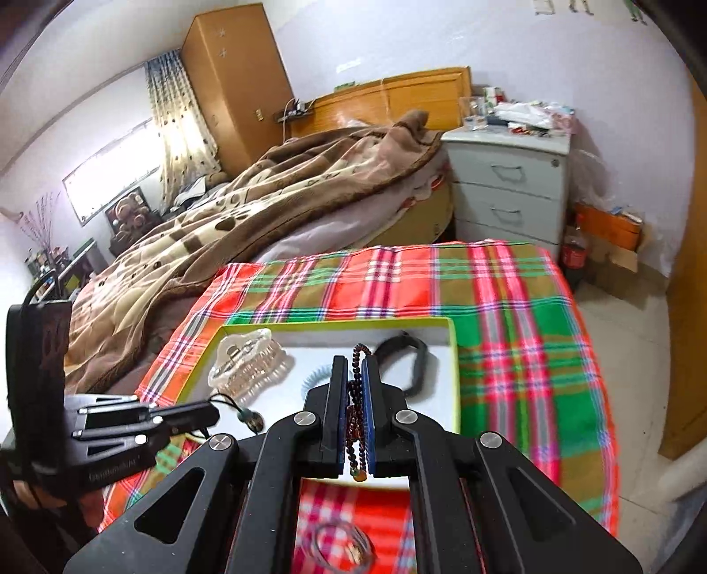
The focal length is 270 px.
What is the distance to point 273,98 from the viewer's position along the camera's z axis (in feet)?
5.368

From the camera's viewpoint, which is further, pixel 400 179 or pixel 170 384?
pixel 400 179

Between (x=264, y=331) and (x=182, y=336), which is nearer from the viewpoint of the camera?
(x=264, y=331)

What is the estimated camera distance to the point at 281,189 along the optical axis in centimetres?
102.0

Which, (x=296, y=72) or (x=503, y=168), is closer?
(x=503, y=168)

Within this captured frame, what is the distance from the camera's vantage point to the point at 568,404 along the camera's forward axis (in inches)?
6.49

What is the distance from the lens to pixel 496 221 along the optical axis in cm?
77.5

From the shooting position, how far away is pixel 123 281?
88.5 cm

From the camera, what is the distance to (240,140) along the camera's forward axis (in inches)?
65.90

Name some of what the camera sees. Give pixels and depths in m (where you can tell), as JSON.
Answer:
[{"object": "clear bangle", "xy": [340, 548]}, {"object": "small dark pendant", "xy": [252, 420]}, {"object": "plaid cloth", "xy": [508, 309], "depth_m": 0.261}]

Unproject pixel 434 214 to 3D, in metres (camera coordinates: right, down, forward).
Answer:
(0.277, -0.272, 0.850)

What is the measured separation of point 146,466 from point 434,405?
21.7 centimetres

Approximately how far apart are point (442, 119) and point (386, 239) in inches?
29.51

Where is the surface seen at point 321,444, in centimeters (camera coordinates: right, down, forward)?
(-0.9, 4.3, 7.1)

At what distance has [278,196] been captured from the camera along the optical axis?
918 millimetres

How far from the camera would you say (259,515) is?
42mm

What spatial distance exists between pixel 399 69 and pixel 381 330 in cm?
149.3

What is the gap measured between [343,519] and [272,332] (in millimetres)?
216
